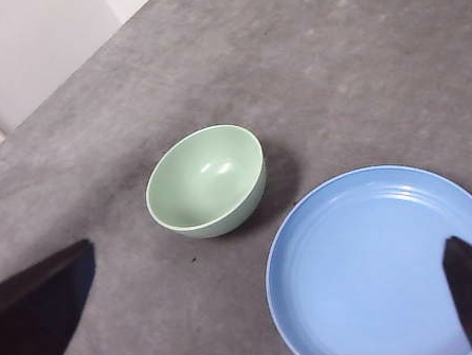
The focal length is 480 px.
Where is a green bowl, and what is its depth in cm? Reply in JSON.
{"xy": [207, 182], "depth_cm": 55.3}
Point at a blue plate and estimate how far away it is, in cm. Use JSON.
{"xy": [362, 308], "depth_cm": 40.3}
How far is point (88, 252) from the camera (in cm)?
12.2
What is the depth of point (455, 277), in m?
0.116
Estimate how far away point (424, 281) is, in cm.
40.0
